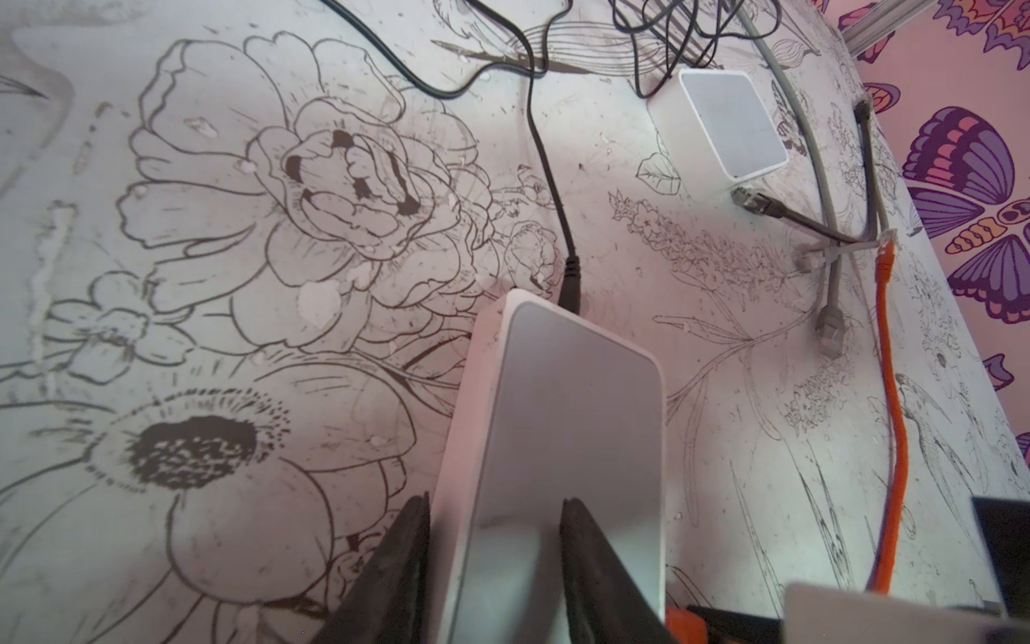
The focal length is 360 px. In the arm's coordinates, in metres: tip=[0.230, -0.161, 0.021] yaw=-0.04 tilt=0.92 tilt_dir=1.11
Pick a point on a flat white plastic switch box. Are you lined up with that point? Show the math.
Flat white plastic switch box: at (557, 435)
Spot straight below the gripper: (491, 523)
Error right in the picture: about 0.015 m
Error up in the picture: about 0.020 m
Picture right, in the arm's axes = (cos(yaw), sin(yaw)) = (cos(-0.04), sin(-0.04)) = (0.999, -0.040)
Picture up, in the arm's axes = (-sin(yaw), cos(yaw)) = (0.040, 0.999)
Move = error right * picture right + error up * picture up = 0.015 * (0.999, -0.040) + 0.020 * (0.040, 0.999) = (0.016, 0.019) m
Goal = tip + move = (0.230, -0.161) + (0.016, 0.019) = (0.246, -0.142) m
Distance to move = sqrt(0.016^2 + 0.019^2) = 0.025 m
Lined up (within 0.02 m)? 0.025 >= 0.02, so no
